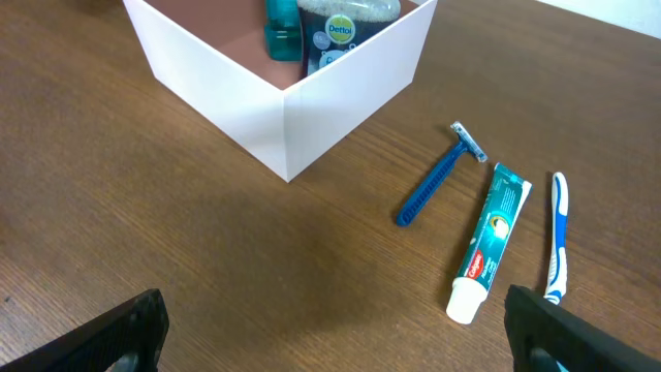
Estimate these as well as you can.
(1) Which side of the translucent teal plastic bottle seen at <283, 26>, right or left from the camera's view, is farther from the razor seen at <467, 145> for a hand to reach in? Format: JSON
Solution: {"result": "left"}
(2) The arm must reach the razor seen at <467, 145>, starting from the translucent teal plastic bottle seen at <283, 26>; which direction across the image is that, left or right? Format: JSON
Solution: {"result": "right"}
